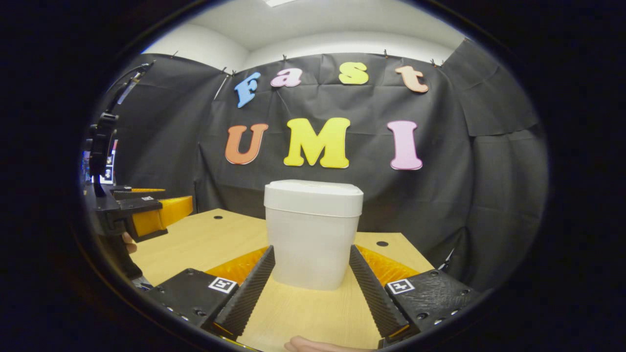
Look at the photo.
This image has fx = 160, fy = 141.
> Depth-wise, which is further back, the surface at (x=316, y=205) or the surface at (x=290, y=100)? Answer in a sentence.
Between the surface at (x=290, y=100) and the surface at (x=316, y=205), the one that lies farther from the camera is the surface at (x=290, y=100).
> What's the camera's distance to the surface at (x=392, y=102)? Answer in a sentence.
By my estimate, the surface at (x=392, y=102) is 685 mm from the camera.
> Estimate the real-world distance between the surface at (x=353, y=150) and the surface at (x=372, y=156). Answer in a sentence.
The real-world distance between the surface at (x=353, y=150) and the surface at (x=372, y=156) is approximately 99 mm.
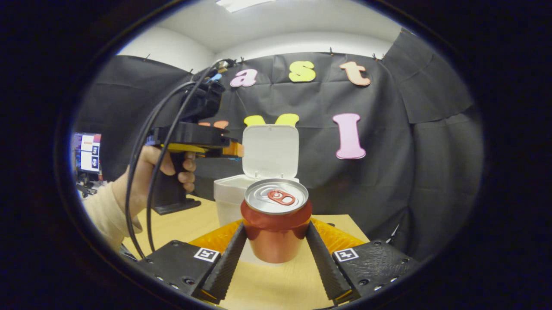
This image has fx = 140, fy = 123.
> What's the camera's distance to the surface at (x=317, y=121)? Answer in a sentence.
By my estimate, the surface at (x=317, y=121) is 739 mm from the camera.
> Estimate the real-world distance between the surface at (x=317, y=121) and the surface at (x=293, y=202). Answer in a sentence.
The real-world distance between the surface at (x=317, y=121) and the surface at (x=293, y=202) is approximately 731 mm.
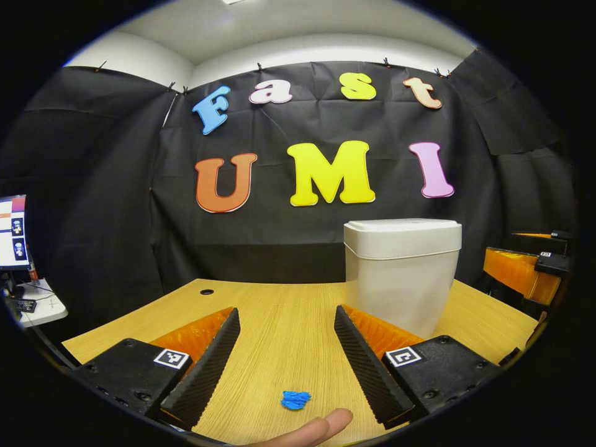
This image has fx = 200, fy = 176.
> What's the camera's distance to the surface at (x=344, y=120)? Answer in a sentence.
By my estimate, the surface at (x=344, y=120) is 766 mm from the camera.
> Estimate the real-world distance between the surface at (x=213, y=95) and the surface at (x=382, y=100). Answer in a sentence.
The real-world distance between the surface at (x=213, y=95) and the surface at (x=382, y=100) is approximately 870 mm.
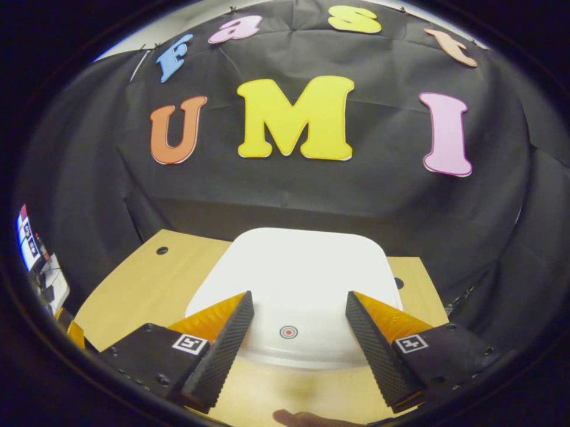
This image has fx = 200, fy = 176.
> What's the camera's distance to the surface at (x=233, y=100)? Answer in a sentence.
By my estimate, the surface at (x=233, y=100) is 496 mm from the camera.
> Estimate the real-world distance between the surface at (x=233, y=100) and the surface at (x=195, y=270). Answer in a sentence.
The real-world distance between the surface at (x=233, y=100) and the surface at (x=195, y=270) is approximately 649 mm.
